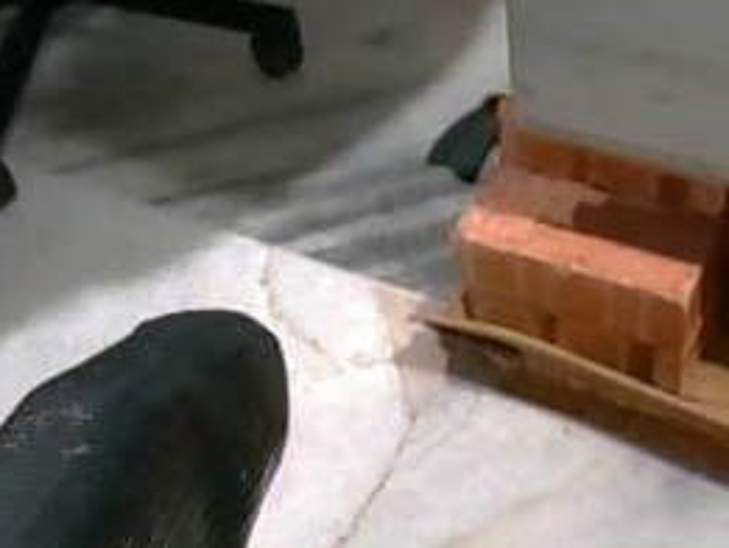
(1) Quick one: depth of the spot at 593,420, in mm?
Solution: 949 mm
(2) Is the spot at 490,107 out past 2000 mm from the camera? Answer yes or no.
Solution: No
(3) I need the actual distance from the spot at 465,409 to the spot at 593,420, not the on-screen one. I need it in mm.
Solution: 112 mm
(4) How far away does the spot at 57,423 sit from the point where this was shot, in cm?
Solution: 7.7 cm
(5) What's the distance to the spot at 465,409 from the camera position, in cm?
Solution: 98.3 cm
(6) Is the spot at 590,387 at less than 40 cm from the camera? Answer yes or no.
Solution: No
